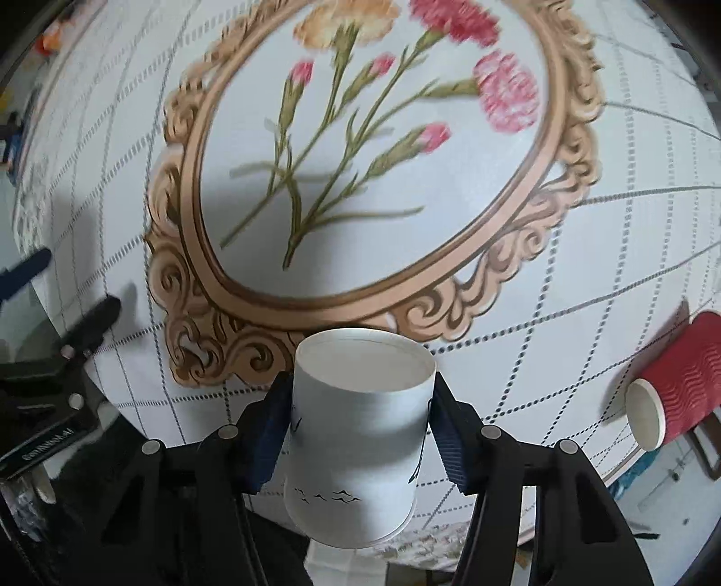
Where in the image can you see the flower medallion?

(361, 167)

Find the table and give the pixel.

(563, 253)

If you measured straight from pixel (193, 457) to pixel (301, 163) with a ruler, what would you get in millimetres? Answer in a sentence.

The estimated distance from pixel (301, 163) to pixel (193, 457) is 137 mm.

i need the depth for the white cup
Use millimetres. Answer in a sentence.

From where the picture was taken, the white cup is about 84 mm away.

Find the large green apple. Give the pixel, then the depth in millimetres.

I'd need a view that shows the large green apple, and this one doesn't.

